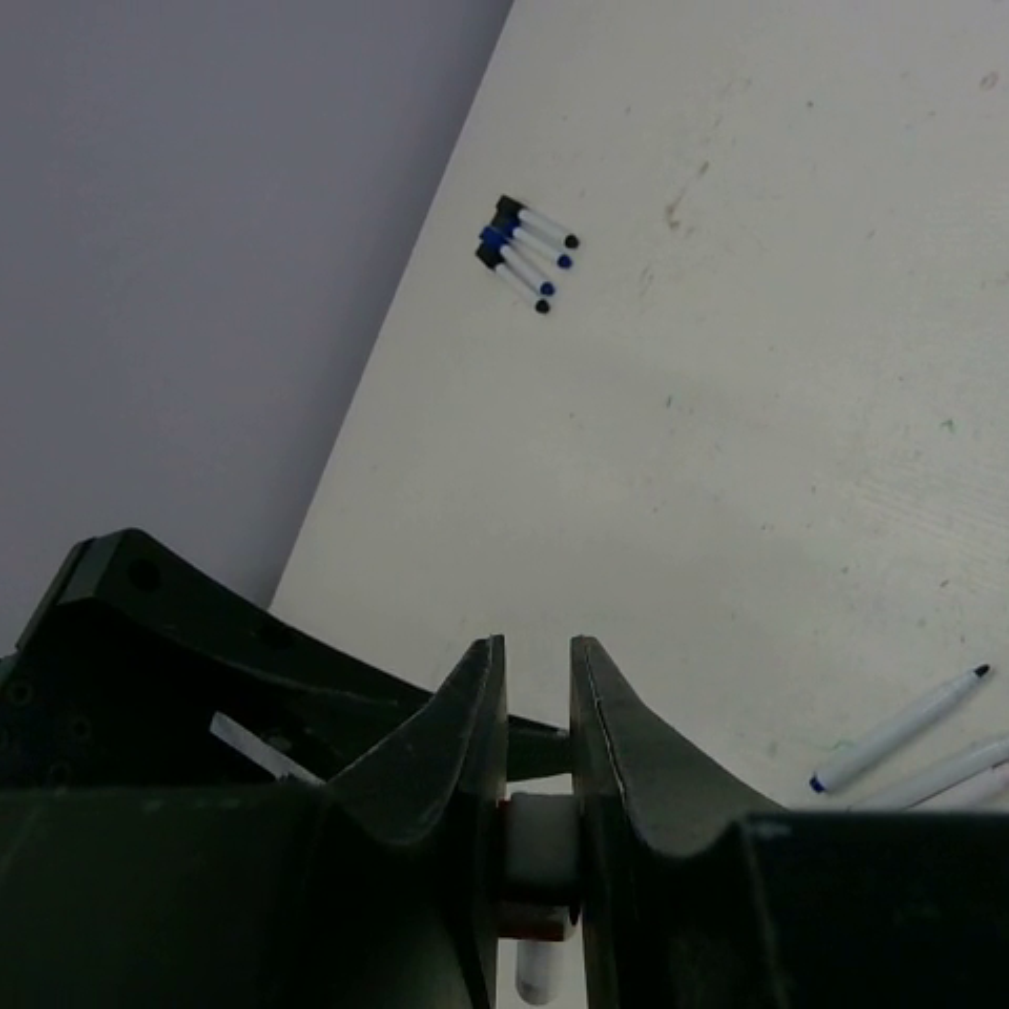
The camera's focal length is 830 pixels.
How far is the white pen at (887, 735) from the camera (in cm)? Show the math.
Real size ≈ 8.6 cm
Endpoints: (814, 787), (986, 667)
Size in the image = √((986 - 814)² + (787 - 667)²) = 210 px
Distance from the camera = focal length × real size / size in the image = 830 × 8.6 / 210 = 34.0 cm
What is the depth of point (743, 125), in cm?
48.7
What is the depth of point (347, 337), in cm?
76.6
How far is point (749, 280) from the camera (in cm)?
45.4
